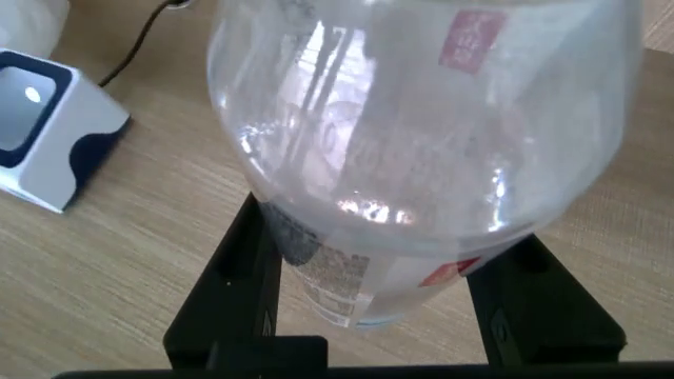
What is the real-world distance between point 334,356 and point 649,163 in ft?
0.992

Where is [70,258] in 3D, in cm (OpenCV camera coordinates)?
(-22.0, 5.9, 28.1)

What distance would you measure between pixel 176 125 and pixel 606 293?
1.265 feet

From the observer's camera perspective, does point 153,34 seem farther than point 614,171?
Yes

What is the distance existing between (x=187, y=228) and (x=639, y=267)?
13.87 inches

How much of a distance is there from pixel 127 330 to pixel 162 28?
32.1cm

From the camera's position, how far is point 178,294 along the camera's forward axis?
264 mm

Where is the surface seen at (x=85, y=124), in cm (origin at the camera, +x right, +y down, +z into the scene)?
(-21.4, -5.4, 29.0)

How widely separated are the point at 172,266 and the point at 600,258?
0.332 metres

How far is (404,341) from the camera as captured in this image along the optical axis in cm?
24.3

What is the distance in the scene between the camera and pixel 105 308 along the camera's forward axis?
0.862ft

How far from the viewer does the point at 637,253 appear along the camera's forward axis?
258 mm

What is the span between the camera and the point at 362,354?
24.0 centimetres

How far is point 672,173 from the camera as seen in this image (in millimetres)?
282

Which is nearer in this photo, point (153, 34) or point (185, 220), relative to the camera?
point (185, 220)

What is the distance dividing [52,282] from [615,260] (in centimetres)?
44.1

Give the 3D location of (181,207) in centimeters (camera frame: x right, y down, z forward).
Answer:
(-13.3, 1.8, 29.4)

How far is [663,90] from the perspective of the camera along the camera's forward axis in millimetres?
312

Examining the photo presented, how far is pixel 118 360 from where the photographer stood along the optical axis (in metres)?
0.247

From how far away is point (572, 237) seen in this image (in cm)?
26.5

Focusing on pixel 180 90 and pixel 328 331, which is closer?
pixel 328 331
